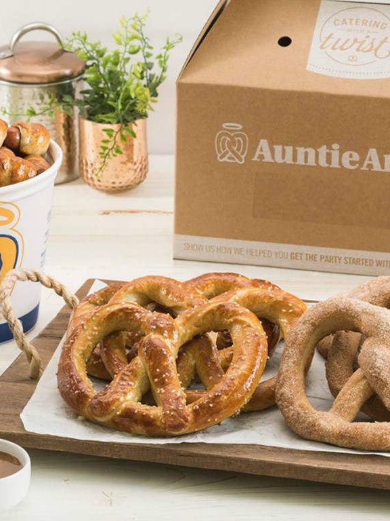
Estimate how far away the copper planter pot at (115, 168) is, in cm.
179.8
